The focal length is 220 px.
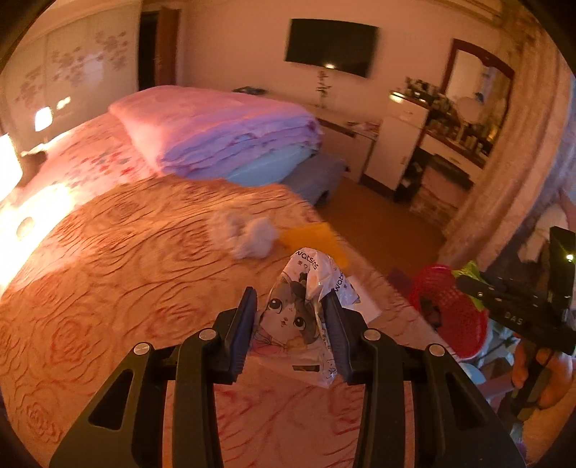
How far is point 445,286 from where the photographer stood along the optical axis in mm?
389

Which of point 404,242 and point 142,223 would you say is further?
point 404,242

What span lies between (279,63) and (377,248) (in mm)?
2200

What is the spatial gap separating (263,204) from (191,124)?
1.773ft

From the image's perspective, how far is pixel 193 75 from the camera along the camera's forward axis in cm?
282.2

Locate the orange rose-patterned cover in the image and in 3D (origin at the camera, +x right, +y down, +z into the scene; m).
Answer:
(107,288), at (-0.216, 0.058, 0.197)

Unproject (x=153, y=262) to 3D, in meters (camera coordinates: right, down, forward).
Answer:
(-0.166, 0.029, 0.238)

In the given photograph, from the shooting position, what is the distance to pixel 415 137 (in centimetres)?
117.7

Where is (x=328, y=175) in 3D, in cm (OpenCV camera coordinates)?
(22.2, -35.0, 116.2)

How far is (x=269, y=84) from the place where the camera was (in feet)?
6.989

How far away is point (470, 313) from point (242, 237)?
1.570ft

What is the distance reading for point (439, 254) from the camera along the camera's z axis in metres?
1.067

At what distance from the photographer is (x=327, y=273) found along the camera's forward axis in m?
0.110

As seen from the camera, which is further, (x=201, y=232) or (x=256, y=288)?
(x=201, y=232)

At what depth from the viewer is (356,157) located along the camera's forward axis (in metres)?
1.557

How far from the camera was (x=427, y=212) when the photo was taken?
1426 millimetres

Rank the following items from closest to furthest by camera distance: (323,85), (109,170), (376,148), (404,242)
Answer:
(109,170) → (404,242) → (376,148) → (323,85)

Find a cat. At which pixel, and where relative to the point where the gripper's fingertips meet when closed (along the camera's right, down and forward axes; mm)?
(298,317), offset (6, 3, -28)

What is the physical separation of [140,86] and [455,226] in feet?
13.640
